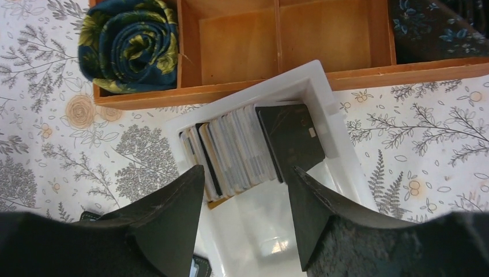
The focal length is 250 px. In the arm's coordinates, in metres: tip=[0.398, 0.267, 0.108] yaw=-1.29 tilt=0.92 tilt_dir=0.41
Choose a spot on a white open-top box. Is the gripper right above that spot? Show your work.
White open-top box: at (245, 234)
Spot straight below the gripper: (251, 169)
Error right in the picture: about -0.021 m
Error up in the picture: about -0.072 m
Picture right, in the arm's axes = (cos(yaw), sin(yaw)) = (cos(-1.29), sin(-1.29)) = (0.277, -0.961)
Picture up, in the arm's axes = (-sin(yaw), cos(yaw)) = (0.961, 0.277)
Move = error right * picture right + error up * picture up = -0.021 * (0.277, -0.961) + (-0.072) * (0.961, 0.277) = (-0.075, 0.000) m
New position = tip + move = (0.398, 0.267) + (-0.075, 0.000) = (0.323, 0.267) m
Distance to move = sqrt((-0.075)^2 + 0.000^2) = 0.075 m
Lined up (within 0.02 m)? 0.075 >= 0.02, so no
